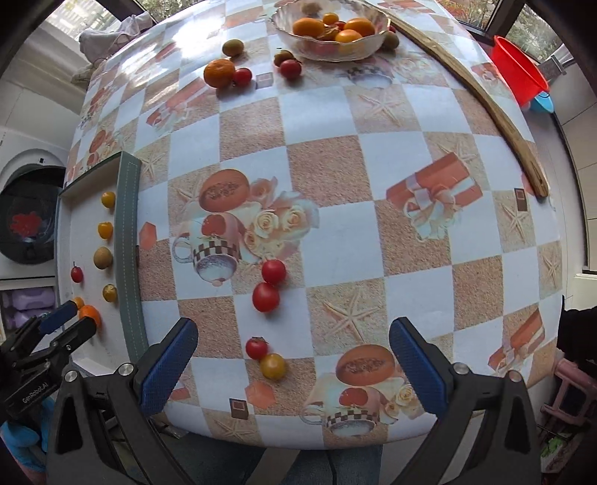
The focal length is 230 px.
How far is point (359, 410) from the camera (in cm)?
17.2
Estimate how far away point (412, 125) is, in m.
0.171
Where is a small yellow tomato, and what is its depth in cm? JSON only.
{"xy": [272, 366], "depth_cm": 17.4}
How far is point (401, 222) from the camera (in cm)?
17.4
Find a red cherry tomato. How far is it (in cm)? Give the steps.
Pixel: (266, 295)
Edge pixels: (266, 282), (266, 312)
Span in the image = 312 − 282 = 30 px
Actual span ≈ 2.3 cm
Distance from the camera = focal length × actual span / span in the image = 230 × 2.3 / 30 = 17.6 cm
